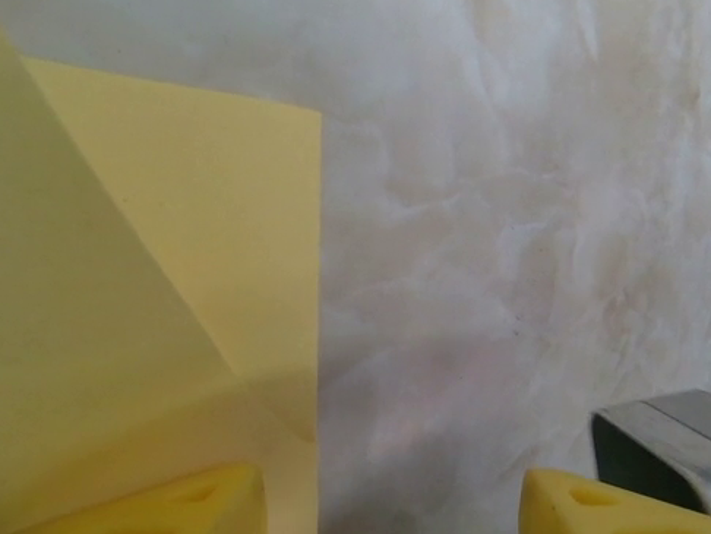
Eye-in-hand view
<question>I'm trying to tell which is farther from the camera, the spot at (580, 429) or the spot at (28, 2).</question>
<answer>the spot at (580, 429)</answer>
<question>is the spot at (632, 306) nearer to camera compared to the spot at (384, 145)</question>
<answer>no</answer>
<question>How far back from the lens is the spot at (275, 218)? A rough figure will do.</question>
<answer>about 0.09 m</answer>
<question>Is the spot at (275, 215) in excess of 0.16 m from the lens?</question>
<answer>no</answer>
